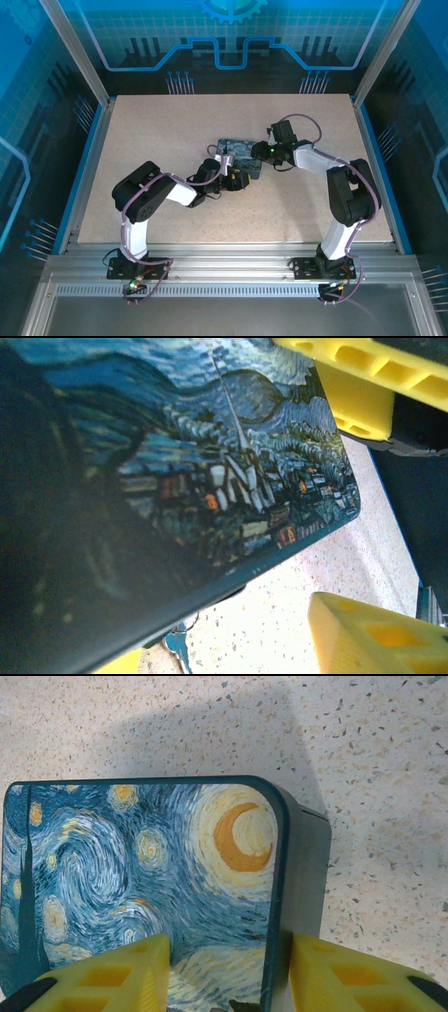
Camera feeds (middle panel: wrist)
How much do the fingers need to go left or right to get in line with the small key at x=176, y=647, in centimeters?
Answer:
That's 2 cm to the left.
